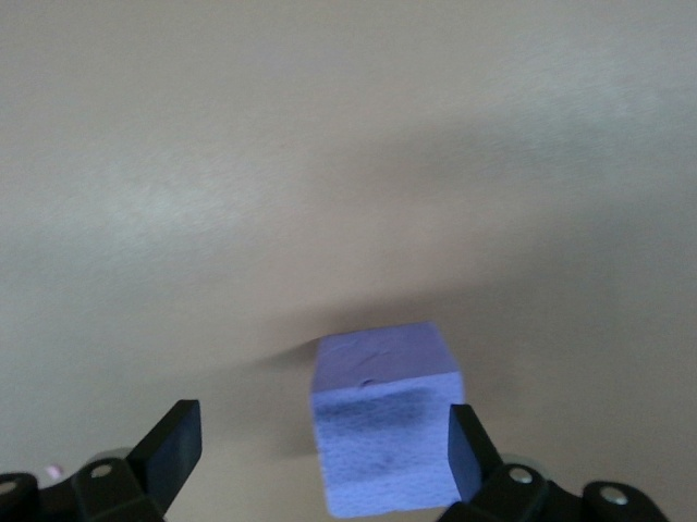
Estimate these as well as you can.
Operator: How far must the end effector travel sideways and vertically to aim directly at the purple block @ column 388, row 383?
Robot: 0.9 inches to the right, 0.8 inches up
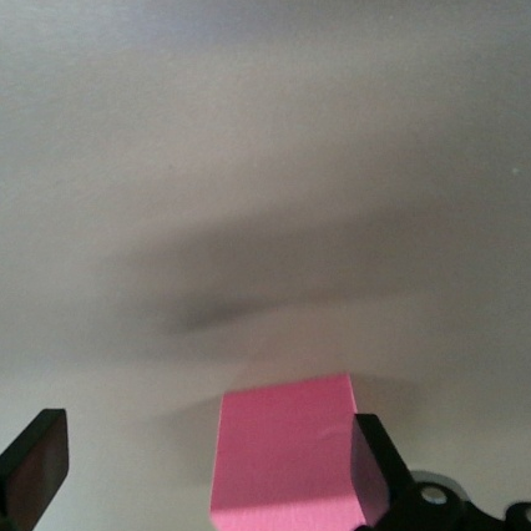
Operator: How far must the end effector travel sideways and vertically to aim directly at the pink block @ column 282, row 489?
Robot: 1.0 inches to the right, 0.9 inches down
